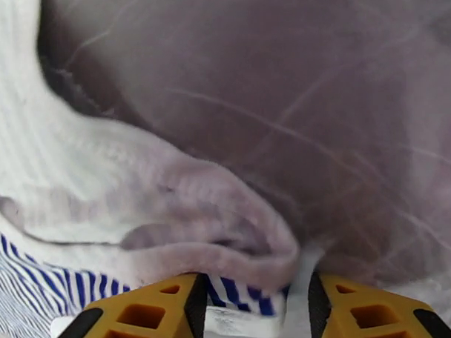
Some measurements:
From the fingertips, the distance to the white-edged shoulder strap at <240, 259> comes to 14 millimeters.
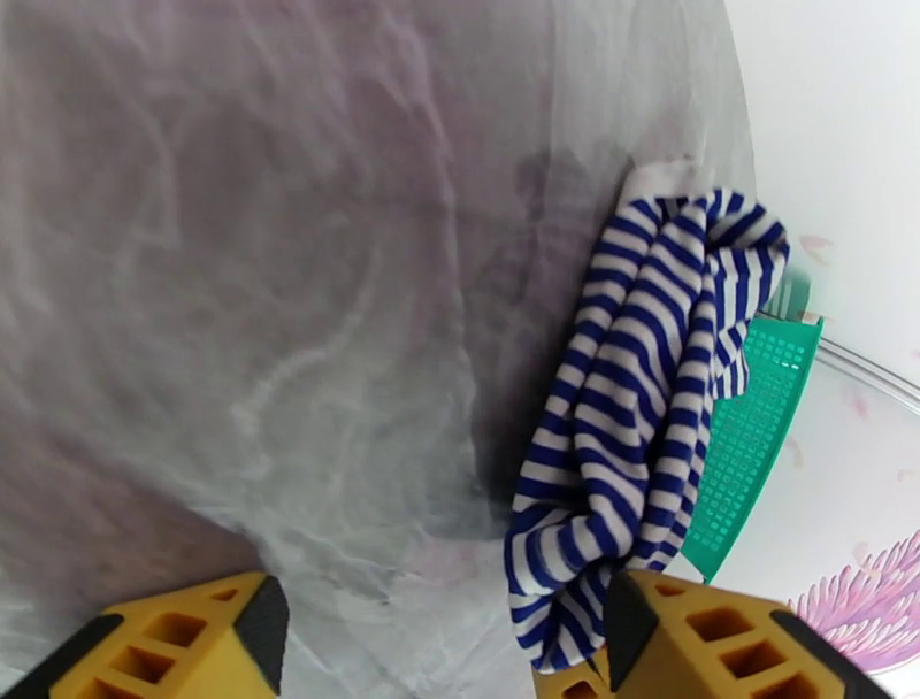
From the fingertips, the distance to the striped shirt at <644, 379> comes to 75 millimeters.
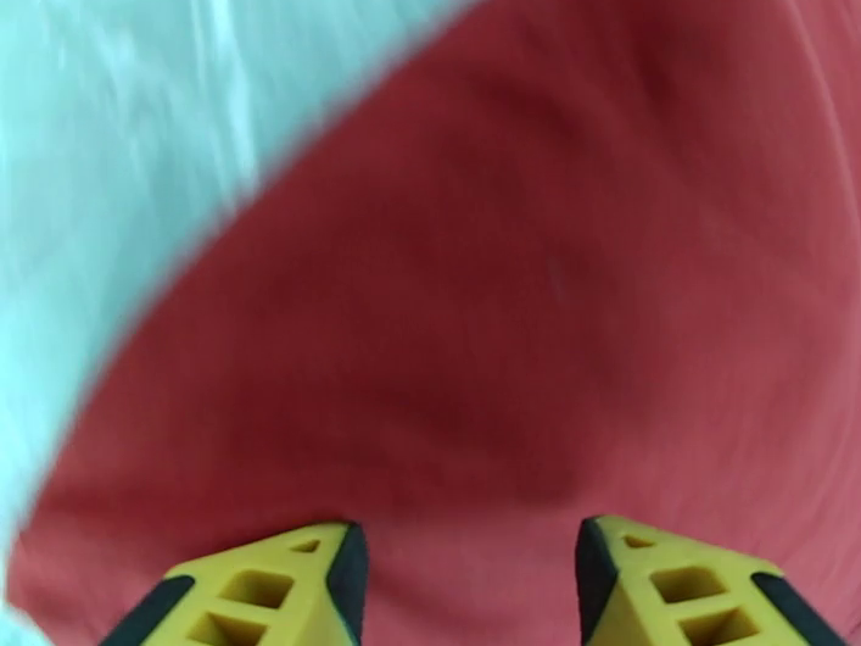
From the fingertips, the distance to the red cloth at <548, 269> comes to 54 millimeters.
